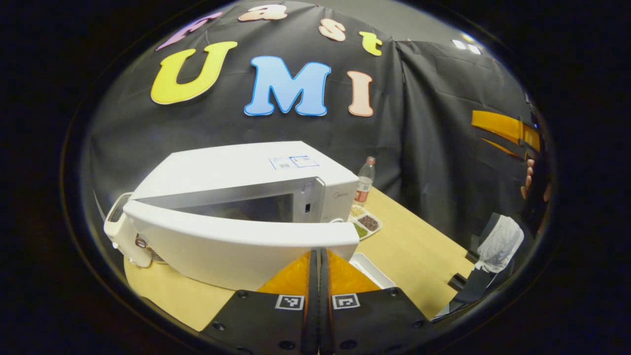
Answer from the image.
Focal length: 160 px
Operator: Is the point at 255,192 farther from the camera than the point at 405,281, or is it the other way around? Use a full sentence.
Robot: Given the point at 255,192 and the point at 405,281, the farther one from the lens is the point at 405,281.
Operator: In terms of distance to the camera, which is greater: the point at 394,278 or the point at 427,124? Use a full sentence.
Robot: For the point at 394,278 versus the point at 427,124, the deeper object is the point at 427,124.
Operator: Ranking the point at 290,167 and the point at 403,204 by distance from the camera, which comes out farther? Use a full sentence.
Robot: Between the point at 290,167 and the point at 403,204, the greater distance from the camera belongs to the point at 403,204.
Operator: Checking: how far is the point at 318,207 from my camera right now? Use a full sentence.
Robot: The point at 318,207 appears at a camera distance of 0.286 m.
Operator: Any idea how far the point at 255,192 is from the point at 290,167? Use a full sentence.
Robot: distance from the point at 255,192 to the point at 290,167 is roughly 0.088 m
